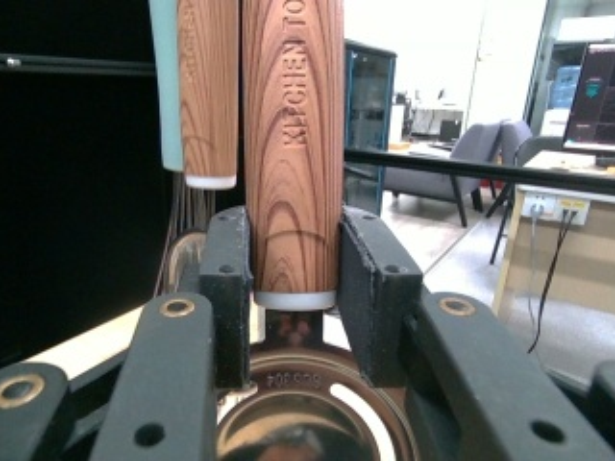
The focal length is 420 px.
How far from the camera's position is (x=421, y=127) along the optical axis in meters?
4.998

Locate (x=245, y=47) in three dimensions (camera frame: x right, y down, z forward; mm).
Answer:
(-15, -44, 98)

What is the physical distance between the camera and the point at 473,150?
2962 millimetres

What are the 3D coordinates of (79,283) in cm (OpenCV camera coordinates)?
(-69.9, 16.2, 121.8)

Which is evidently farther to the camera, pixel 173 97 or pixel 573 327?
pixel 573 327

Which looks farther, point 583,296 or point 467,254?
point 467,254

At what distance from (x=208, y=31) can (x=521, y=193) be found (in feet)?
4.877

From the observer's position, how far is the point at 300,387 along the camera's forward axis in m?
0.088

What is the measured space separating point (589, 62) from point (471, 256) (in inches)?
56.29

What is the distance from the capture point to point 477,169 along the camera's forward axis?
43.12 inches

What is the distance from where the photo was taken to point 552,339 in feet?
6.105

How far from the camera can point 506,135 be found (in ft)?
9.500

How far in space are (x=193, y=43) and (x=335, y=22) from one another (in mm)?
48

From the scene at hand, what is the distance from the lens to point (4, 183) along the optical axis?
3.219 feet

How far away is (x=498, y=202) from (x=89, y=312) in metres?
3.301

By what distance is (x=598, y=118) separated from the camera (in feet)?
4.968

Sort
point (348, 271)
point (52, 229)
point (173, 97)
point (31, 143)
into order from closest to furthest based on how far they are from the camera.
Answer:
1. point (348, 271)
2. point (173, 97)
3. point (31, 143)
4. point (52, 229)
